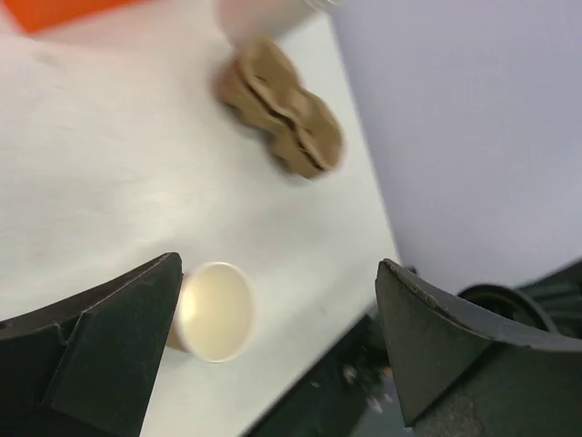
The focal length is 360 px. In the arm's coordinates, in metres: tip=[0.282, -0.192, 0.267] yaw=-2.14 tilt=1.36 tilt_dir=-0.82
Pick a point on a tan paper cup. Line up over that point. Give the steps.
Tan paper cup: at (213, 322)
Spot straight below the gripper: (60, 307)
Offset right in the image ≈ 0.132 m
Offset up in the image ≈ -0.004 m
Image right, in the arm's axes = (cos(yaw), sin(yaw)) = (cos(-2.14), sin(-2.14)) = (-0.539, -0.842)
Image up, in the arm's axes = (-sin(yaw), cos(yaw)) = (0.842, -0.539)
Move = offset right × image right + offset up × image up = 0.132 × (-0.539, -0.842) + (-0.004) × (0.842, -0.539) = (-0.075, -0.109) m
Goal = tip + move = (0.282, -0.192) + (-0.075, -0.109) = (0.207, -0.301) m
Length of the move = √((-0.075)² + (-0.109)²) = 0.132 m
Lined up before moving (within 0.02 m)? 0.132 ≥ 0.02, so no
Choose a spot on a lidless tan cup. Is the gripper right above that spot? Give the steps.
Lidless tan cup: at (285, 111)
Spot straight below the gripper: (60, 307)
Offset right in the image ≈ 0.183 m
Offset up in the image ≈ 0.268 m
Image right, in the arm's axes = (cos(yaw), sin(yaw)) = (cos(-2.14), sin(-2.14)) = (-0.539, -0.842)
Image up, in the arm's axes = (-sin(yaw), cos(yaw)) = (0.842, -0.539)
Move = offset right × image right + offset up × image up = 0.183 × (-0.539, -0.842) + 0.268 × (0.842, -0.539) = (0.127, -0.299) m
Goal = tip + move = (0.282, -0.192) + (0.127, -0.299) = (0.409, -0.491) m
Length of the move = √(0.127² + (-0.299)²) = 0.325 m
Lined up (within 0.02 m)? 0.325 ≥ 0.02, so no
